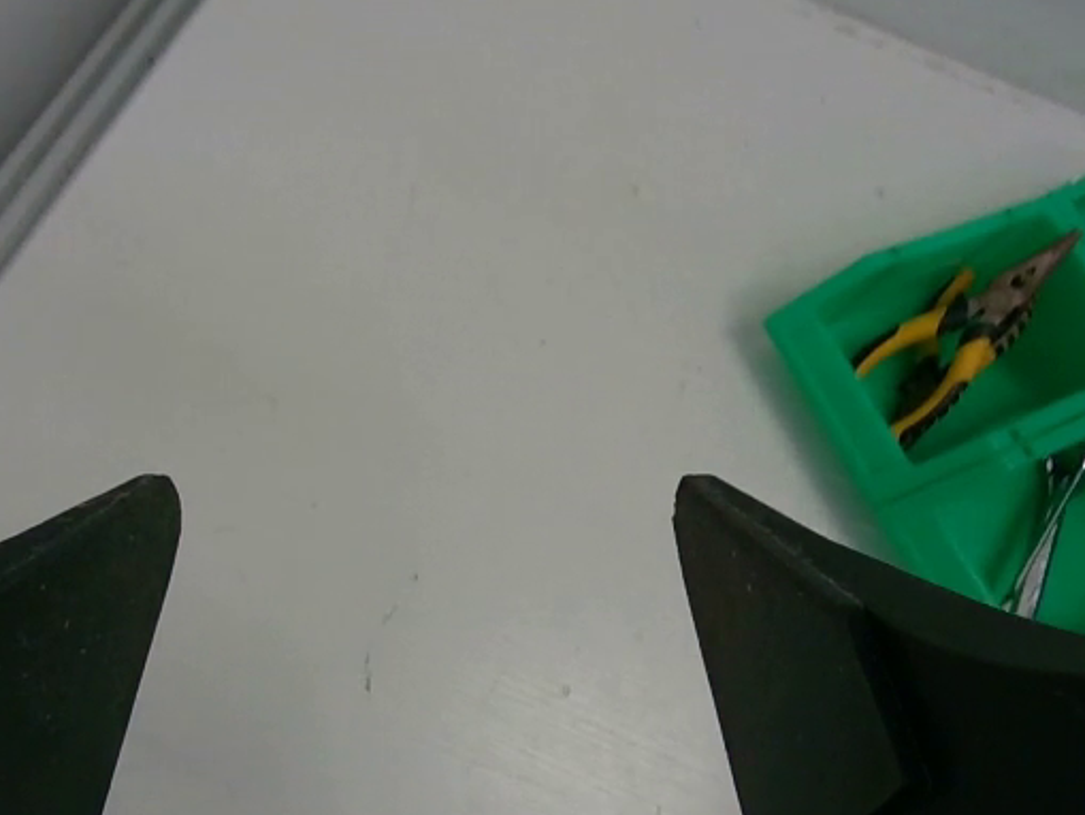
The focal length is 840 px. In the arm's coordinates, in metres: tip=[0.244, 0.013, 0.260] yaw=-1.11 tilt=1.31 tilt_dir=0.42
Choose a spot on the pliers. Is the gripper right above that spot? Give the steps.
Pliers: pixel (990, 321)
Going straight down, the gripper lands at: (355, 669)
Offset right in the image ≈ 0.342 m
Offset up in the image ≈ 0.186 m
Image right, in the arm's axes = (cos(yaw), sin(yaw)) = (cos(-1.11), sin(-1.11)) = (0.445, -0.896)
Image up, in the arm's axes = (-sin(yaw), cos(yaw)) = (0.896, 0.445)
Move = offset right × image right + offset up × image up = 0.342 × (0.445, -0.896) + 0.186 × (0.896, 0.445) = (0.319, -0.224) m
Target = tip + move = (0.244, 0.013) + (0.319, -0.224) = (0.563, -0.211) m
Distance to move = √(0.319² + (-0.224)²) = 0.390 m
Lined up (within 0.02 m)? 0.390 ≥ 0.02, so no
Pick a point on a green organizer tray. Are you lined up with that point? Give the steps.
Green organizer tray: pixel (928, 506)
Going straight down, the gripper lands at: (355, 669)
Offset right in the image ≈ 0.285 m
Offset up in the image ≈ 0.079 m
Image right, in the arm's axes = (cos(yaw), sin(yaw)) = (cos(-1.11), sin(-1.11)) = (0.445, -0.896)
Image up, in the arm's axes = (-sin(yaw), cos(yaw)) = (0.896, 0.445)
Move = offset right × image right + offset up × image up = 0.285 × (0.445, -0.896) + 0.079 × (0.896, 0.445) = (0.198, -0.220) m
Target = tip + move = (0.244, 0.013) + (0.198, -0.220) = (0.442, -0.207) m
Distance to move = √(0.198² + (-0.220)²) = 0.296 m
Lined up (within 0.02 m)? 0.296 ≥ 0.02, so no
